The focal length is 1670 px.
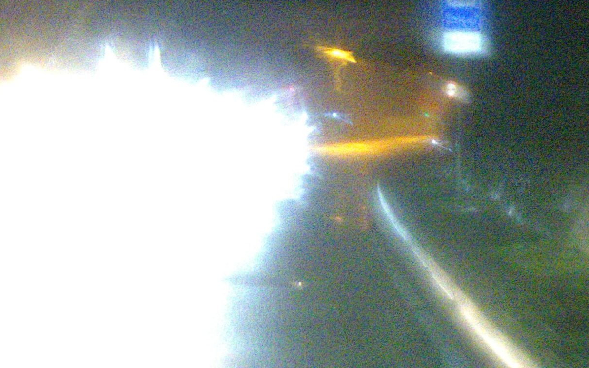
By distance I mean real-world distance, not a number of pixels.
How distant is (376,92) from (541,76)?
8.26ft

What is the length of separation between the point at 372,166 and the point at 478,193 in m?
1.70

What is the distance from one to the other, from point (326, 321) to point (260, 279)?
329 centimetres

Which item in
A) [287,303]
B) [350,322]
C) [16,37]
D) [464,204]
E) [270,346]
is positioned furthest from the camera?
[16,37]

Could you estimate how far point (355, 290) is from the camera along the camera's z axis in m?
14.7

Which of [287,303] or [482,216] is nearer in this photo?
[287,303]

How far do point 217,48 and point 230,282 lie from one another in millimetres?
62462

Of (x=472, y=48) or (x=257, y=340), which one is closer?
(x=257, y=340)

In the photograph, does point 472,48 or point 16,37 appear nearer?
point 472,48

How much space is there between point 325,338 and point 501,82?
46.9 ft

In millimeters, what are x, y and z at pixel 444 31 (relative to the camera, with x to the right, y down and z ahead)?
(2307, -2327, 25724)

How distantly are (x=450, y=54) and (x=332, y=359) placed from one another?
1541 cm

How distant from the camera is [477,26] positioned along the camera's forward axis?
2565 centimetres

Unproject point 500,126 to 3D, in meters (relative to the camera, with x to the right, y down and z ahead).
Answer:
(3.16, -0.87, 25.66)

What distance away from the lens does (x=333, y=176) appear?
25961mm

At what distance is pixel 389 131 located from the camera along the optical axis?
1016 inches

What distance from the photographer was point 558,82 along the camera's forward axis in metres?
25.5

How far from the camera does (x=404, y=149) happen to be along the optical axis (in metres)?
25.9

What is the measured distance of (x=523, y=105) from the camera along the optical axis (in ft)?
84.0

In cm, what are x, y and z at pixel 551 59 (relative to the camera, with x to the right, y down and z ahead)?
(391, -188, 2555)

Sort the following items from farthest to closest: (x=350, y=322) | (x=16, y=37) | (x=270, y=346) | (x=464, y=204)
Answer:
(x=16, y=37) > (x=464, y=204) > (x=350, y=322) > (x=270, y=346)

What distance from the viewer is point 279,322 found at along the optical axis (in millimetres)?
12380

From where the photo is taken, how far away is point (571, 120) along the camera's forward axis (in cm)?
2115
